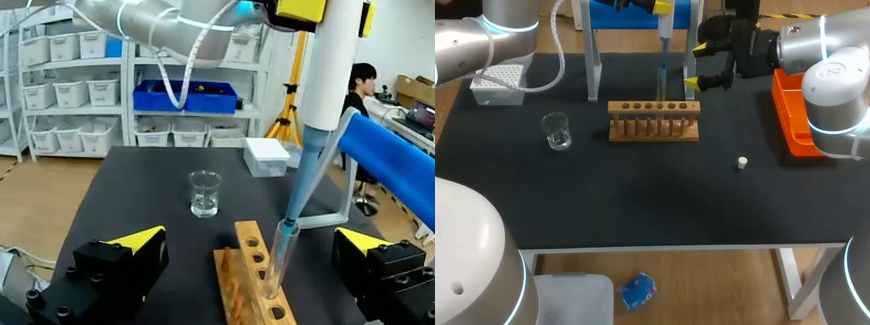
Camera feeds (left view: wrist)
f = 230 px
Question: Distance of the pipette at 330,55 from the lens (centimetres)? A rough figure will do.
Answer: Somewhere near 10 cm.

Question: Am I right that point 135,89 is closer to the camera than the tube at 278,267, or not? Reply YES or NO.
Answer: NO

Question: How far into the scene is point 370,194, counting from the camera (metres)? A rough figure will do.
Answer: The depth is 1.90 m.

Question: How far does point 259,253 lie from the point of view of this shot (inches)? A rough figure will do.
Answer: Roughly 12 in.

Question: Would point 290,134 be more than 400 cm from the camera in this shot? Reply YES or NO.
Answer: NO

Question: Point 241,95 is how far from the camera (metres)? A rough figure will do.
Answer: Point 241,95 sits about 2.39 m away.

